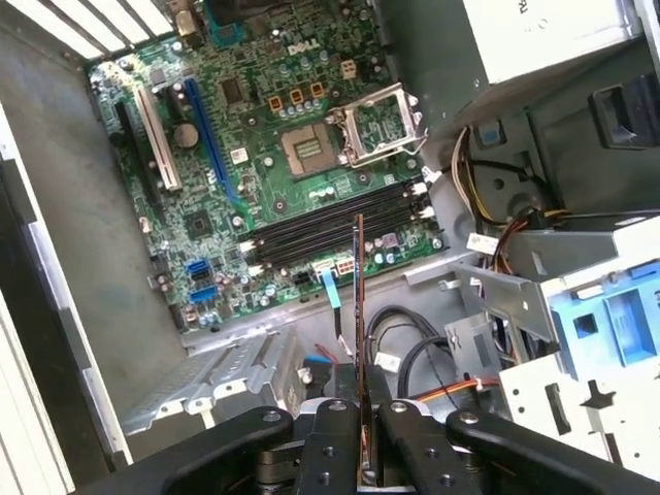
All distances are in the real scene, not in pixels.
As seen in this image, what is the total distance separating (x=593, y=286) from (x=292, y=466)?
0.598 ft

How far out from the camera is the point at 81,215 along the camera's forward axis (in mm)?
279

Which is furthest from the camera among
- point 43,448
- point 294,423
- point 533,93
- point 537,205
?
point 537,205

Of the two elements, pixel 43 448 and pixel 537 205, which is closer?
pixel 43 448

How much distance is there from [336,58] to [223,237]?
18.0cm

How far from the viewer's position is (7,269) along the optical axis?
193 mm

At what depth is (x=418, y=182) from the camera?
334mm

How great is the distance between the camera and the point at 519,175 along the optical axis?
1.187 feet

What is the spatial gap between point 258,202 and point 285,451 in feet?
0.88

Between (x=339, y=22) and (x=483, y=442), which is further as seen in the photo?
(x=339, y=22)

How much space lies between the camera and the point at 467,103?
0.24m

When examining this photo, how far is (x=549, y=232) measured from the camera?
0.28 m

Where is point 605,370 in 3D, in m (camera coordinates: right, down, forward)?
(0.139, 0.060, 0.203)

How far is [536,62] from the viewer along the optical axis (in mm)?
207

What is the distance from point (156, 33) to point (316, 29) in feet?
0.44

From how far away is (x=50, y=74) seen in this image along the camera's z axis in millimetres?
295

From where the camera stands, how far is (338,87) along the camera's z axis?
0.35 metres

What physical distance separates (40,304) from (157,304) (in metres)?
0.14

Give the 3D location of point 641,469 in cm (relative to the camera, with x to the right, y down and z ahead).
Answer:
(16.7, 11.7, 21.7)

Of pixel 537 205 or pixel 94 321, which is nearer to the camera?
pixel 94 321

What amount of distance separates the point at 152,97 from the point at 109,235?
12.4cm

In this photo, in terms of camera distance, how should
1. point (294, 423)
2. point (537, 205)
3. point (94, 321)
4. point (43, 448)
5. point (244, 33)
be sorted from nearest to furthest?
point (294, 423) < point (43, 448) < point (94, 321) < point (244, 33) < point (537, 205)

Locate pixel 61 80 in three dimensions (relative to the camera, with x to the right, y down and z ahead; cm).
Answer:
(-20.6, -13.1, 30.8)
